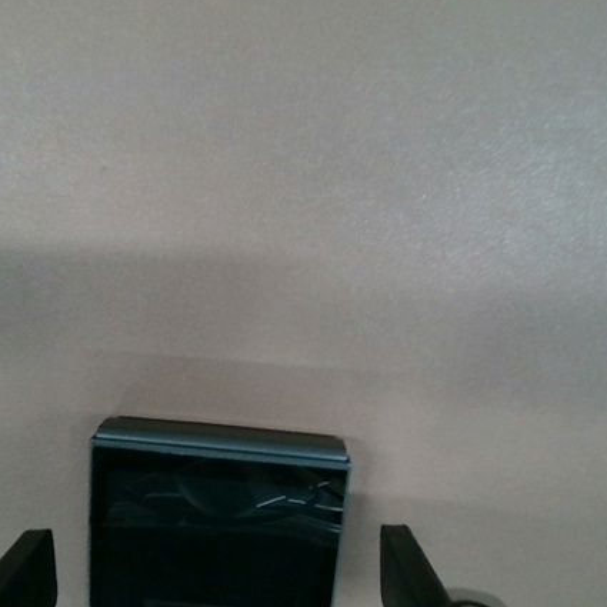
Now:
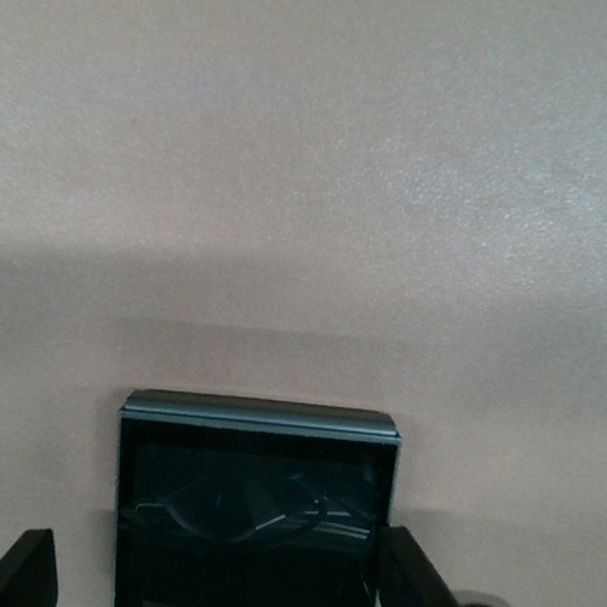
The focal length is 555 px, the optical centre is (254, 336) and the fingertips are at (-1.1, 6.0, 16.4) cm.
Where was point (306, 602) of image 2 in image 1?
out of view
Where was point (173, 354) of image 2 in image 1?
[142, 386]
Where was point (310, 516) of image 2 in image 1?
[272, 529]
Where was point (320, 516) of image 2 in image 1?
[281, 529]
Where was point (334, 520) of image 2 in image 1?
[298, 527]
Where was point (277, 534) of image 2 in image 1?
[245, 542]
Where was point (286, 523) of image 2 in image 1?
[250, 536]
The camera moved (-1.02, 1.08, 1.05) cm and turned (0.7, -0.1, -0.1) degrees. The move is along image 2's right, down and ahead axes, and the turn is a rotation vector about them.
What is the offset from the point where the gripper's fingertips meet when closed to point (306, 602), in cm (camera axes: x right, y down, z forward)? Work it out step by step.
Match in image 1: out of view, so can't triangulate
Depth ≈ 14.8 cm
Right of the camera = (x − centre x) × depth / focal length = (306 − 254) × 14.8 / 555 = 1.4 cm
Down from the camera = (y − centre y) × depth / focal length = (602 − 336) × 14.8 / 555 = 7.1 cm
From the fingertips = (right, down, depth) − fingertips = (1.4, 7.1, 14.8) − (-1.1, 6.0, 16.4) = (2.5, 1.1, -1.6) cm
Between the fingers? maybe
